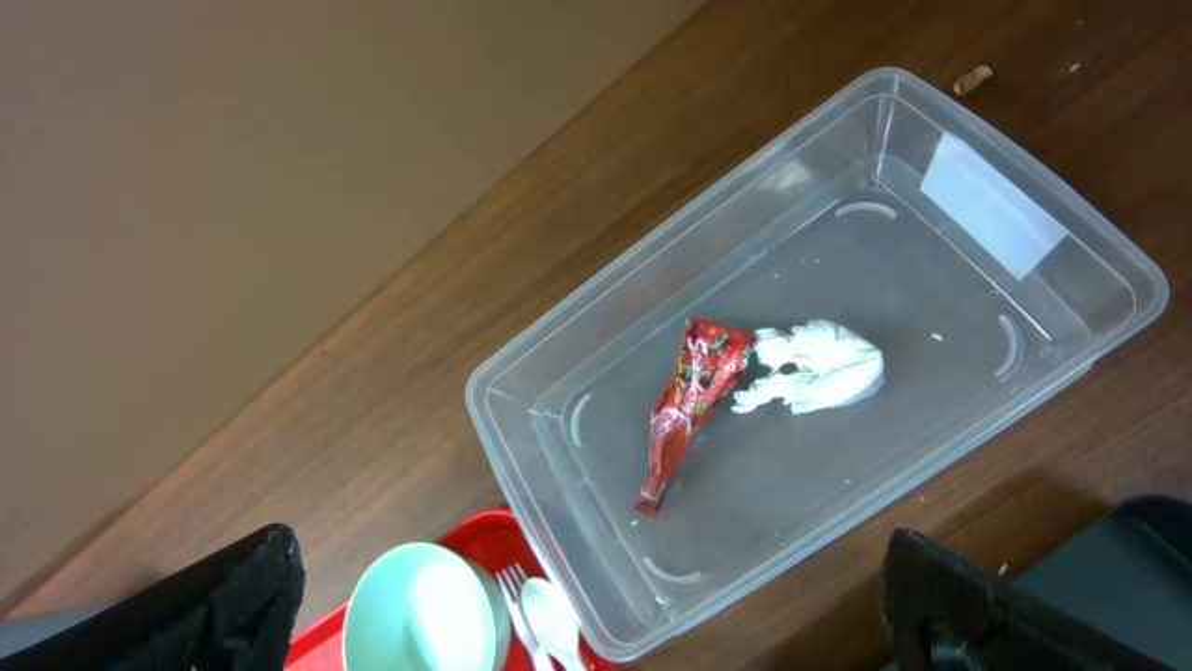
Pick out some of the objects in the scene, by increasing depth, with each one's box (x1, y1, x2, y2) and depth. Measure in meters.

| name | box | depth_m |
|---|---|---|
| crumpled white tissue | [732, 321, 885, 414] | 0.371 |
| white plastic spoon | [522, 578, 585, 671] | 0.401 |
| red candy wrapper | [637, 319, 756, 516] | 0.401 |
| clear plastic container | [467, 69, 1168, 660] | 0.406 |
| white plastic fork | [495, 563, 555, 671] | 0.425 |
| mint green cup | [343, 542, 510, 671] | 0.427 |
| red tray | [285, 509, 615, 671] | 0.442 |

